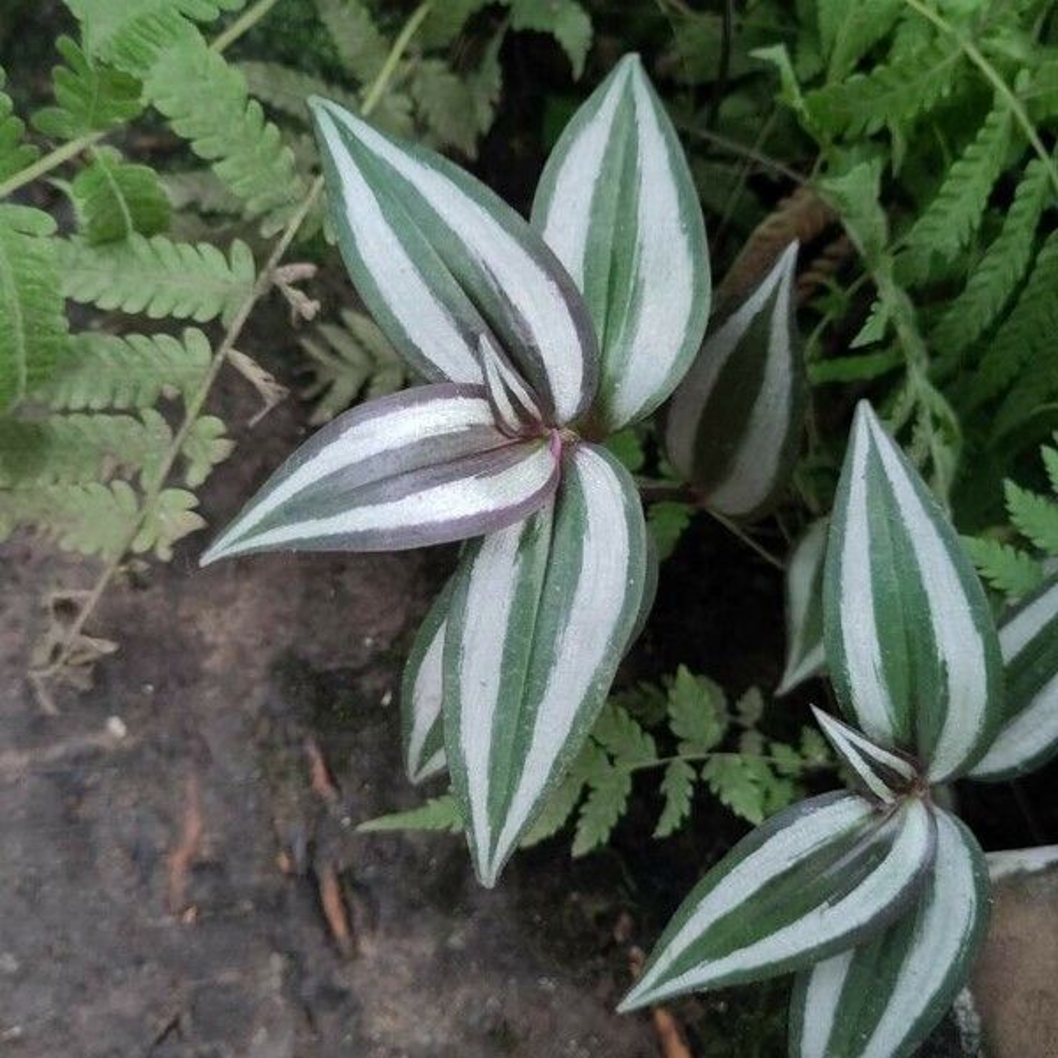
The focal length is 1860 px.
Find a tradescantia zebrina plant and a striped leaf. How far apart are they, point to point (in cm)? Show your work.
Tradescantia zebrina plant: at (506, 431), depth ≈ 25.8 cm
Striped leaf: at (536, 649), depth ≈ 25.0 cm
Difference in the image plane ≈ 3.0 cm
Depth difference = 25.8 - 25.0 = 0.8 cm
Distance = √(difference in the image plane² + depth difference²) = √(3.0² + 0.8²) = 3.1 cm
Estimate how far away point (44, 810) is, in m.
0.286
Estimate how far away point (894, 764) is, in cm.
26.0
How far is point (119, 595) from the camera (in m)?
0.298
